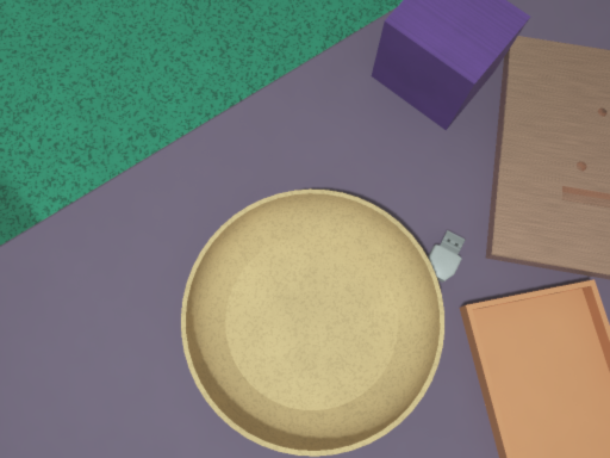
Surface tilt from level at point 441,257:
1°
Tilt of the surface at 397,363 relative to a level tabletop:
39°
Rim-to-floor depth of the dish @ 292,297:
3.1cm
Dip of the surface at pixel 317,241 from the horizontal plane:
2°
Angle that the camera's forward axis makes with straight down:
15°
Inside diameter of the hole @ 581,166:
0.6cm
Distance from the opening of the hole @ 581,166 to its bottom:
0.6cm
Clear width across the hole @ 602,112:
0.6cm
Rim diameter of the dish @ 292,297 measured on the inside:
13.5cm
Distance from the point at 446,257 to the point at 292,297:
9.4cm
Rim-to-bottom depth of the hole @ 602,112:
0.6cm
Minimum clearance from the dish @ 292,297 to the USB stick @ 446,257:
1.1cm
